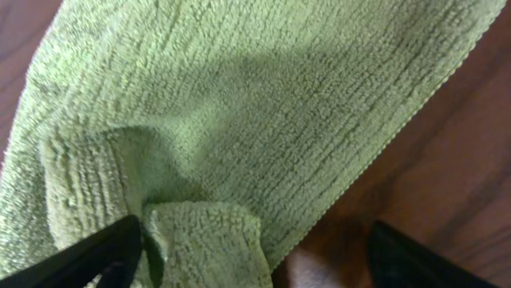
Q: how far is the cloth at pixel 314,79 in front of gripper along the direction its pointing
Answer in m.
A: Roughly 0.034 m ahead of the tips.
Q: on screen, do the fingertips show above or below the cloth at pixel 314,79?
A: In the camera image, the fingertips are below the cloth at pixel 314,79.
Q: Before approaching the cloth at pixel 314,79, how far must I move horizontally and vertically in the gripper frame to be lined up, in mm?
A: Shift 25 mm right and 51 mm up.
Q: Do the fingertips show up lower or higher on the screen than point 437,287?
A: In the photo, the fingertips appear higher than point 437,287.
